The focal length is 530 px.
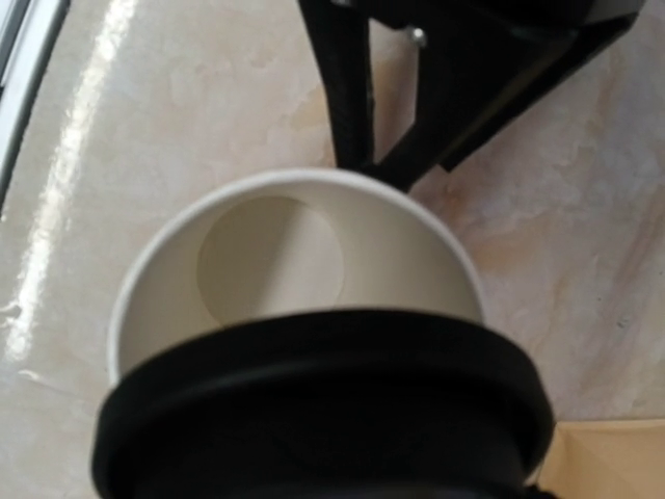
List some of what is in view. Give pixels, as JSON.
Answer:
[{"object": "black lid", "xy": [322, 405]}]

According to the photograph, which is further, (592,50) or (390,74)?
(390,74)

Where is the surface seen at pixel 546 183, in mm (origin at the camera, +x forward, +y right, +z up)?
(237, 102, 31)

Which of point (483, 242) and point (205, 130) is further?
point (483, 242)

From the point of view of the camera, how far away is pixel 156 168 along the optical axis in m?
0.206

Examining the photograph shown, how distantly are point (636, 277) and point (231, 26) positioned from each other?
9.19 inches

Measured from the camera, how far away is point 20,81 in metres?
0.190

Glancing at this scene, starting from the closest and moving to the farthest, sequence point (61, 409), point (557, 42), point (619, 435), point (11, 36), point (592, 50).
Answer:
1. point (557, 42)
2. point (592, 50)
3. point (11, 36)
4. point (61, 409)
5. point (619, 435)

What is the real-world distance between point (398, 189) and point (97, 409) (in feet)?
0.552

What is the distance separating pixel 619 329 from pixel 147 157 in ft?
0.815

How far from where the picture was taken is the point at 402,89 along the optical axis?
0.217m

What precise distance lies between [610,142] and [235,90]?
0.179 metres

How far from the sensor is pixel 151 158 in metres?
0.205

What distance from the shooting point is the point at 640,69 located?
0.771ft

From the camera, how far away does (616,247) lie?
0.251m

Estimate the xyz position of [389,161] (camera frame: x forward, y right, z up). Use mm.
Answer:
(139, 16, 23)

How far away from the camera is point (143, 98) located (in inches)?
7.86

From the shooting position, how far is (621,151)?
9.50 inches
